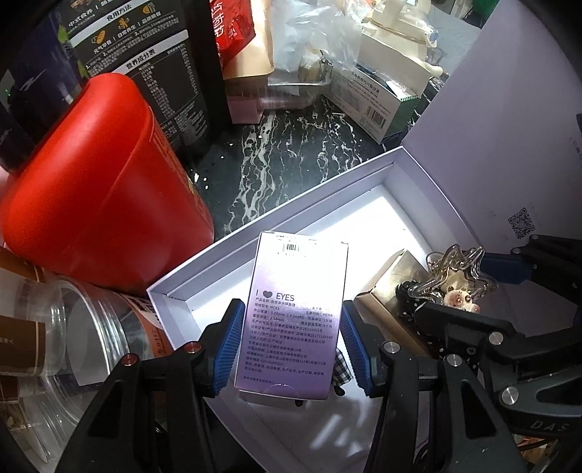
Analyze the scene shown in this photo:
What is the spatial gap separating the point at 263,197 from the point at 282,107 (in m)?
0.13

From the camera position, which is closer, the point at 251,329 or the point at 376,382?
the point at 376,382

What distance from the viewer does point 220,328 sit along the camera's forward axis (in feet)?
0.29

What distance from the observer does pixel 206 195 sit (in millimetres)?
200

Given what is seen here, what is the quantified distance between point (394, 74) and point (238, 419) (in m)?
0.33

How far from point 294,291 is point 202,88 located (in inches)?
7.42

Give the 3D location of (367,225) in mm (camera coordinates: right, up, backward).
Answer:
(70, 18, -192)

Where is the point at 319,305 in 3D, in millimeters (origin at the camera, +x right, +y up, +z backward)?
(15, -30, -110)

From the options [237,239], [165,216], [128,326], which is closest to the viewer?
[128,326]

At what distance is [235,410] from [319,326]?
3.40 inches

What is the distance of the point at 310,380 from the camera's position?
98 mm

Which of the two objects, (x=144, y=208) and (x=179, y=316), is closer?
(x=144, y=208)

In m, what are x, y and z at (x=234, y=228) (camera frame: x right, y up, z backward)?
(-0.048, 0.015, -0.191)

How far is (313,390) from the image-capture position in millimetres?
97

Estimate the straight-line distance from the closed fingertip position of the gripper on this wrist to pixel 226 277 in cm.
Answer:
6.7

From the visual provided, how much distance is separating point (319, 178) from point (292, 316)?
0.474ft

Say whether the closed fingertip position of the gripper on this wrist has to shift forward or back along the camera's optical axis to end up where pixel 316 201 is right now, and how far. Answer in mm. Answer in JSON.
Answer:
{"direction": "forward", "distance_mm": 29}

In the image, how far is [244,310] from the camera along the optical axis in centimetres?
11.3

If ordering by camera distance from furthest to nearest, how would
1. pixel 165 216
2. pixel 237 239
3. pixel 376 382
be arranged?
pixel 237 239
pixel 165 216
pixel 376 382

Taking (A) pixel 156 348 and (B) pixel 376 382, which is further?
(A) pixel 156 348

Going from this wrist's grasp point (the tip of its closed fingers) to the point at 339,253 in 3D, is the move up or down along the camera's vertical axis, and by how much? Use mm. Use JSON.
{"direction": "up", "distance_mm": 31}

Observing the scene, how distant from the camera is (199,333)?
0.15 metres

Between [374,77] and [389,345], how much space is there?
0.24 m

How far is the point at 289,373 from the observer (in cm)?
10.0

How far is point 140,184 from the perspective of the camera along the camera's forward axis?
0.247 ft

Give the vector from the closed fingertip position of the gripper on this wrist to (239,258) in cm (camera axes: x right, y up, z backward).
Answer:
(-3.7, 2.5, -3.1)

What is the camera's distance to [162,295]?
0.428 feet
